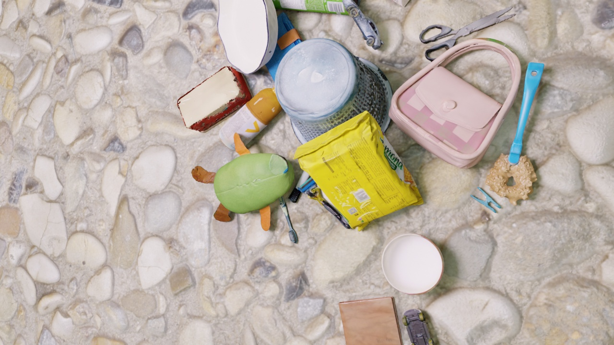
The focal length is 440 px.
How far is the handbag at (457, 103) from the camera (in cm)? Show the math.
Endpoints: (494, 39), (428, 151)
Real span ≈ 24.2 cm
Apparent span = √((494 - 428)² + (151 - 39)²) = 130 px
Distance from the camera = focal length × real span / apparent span = 440 × 24.2 / 130 = 81.9 cm
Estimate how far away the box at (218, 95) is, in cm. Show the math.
Endpoints: (183, 121), (244, 78)
Real span ≈ 17.7 cm
Apparent span = √((244 - 183)² + (121 - 78)²) = 75 px
Distance from the camera = focal length × real span / apparent span = 440 × 17.7 / 75 = 103.8 cm
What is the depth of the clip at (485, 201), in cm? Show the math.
Endpoints: (477, 187), (501, 206)
Real span ≈ 5.6 cm
Apparent span = √((501 - 477)² + (206 - 187)²) = 31 px
Distance from the camera = focal length × real span / apparent span = 440 × 5.6 / 31 = 79.5 cm
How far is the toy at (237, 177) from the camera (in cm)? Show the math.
Endpoints: (191, 171), (270, 212)
Real span ≈ 19.5 cm
Apparent span = √((270 - 191)² + (212 - 171)²) = 89 px
Distance from the camera = focal length × real span / apparent span = 440 × 19.5 / 89 = 96.4 cm
